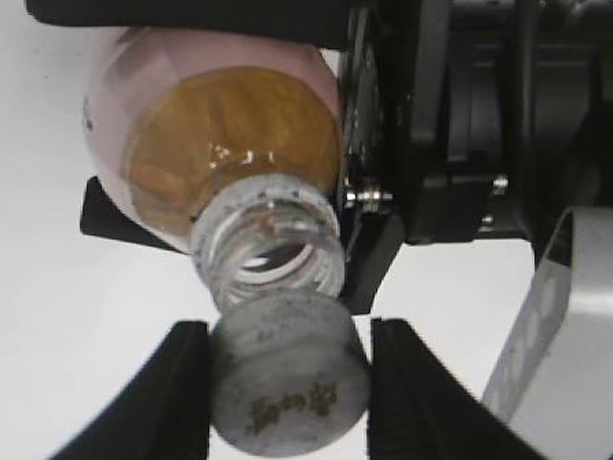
Guess how far the grey-white cap seen at (289,378) is from the lens. Report lengths in centimeters. Format: JSON Answer: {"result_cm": 10.9}
I need to know which is nearer the camera, the surface at (400,130) or the surface at (566,324). Format: JSON Answer: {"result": "surface at (566,324)"}
So is the surface at (163,288) further from the camera than 20 centimeters, would you say? Format: JSON Answer: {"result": true}
Camera-to-surface at (477,306) range in centimeters? Format: JSON Answer: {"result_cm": 47.6}
Find the depth of the surface at (419,116). Report lengths in centimeters. Format: JSON Answer: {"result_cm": 15.1}
